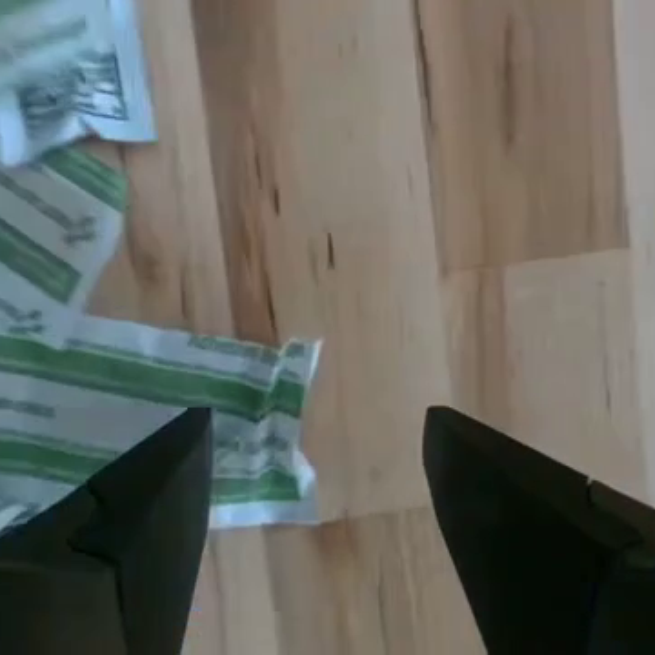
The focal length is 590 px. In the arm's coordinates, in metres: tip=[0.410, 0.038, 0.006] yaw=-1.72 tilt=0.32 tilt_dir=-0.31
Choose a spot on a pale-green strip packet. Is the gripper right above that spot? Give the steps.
Pale-green strip packet: at (117, 410)
Going straight down, the gripper lands at: (318, 413)
Gap right in the image ≈ -0.041 m
Gap up in the image ≈ 0.002 m
Image right, in the arm's axes = (cos(yaw), sin(yaw)) = (cos(-1.72), sin(-1.72)) = (-0.149, -0.989)
Image up, in the arm's axes = (-sin(yaw), cos(yaw)) = (0.989, -0.149)
Move = gap right × image right + gap up × image up = -0.041 × (-0.149, -0.989) + 0.002 × (0.989, -0.149) = (0.008, 0.040) m
Goal = tip + move = (0.410, 0.038) + (0.008, 0.040) = (0.418, 0.078) m
Length of the move = √(0.008² + 0.040²) = 0.041 m
Lined up (within 0.02 m)? 0.041 ≥ 0.02, so no
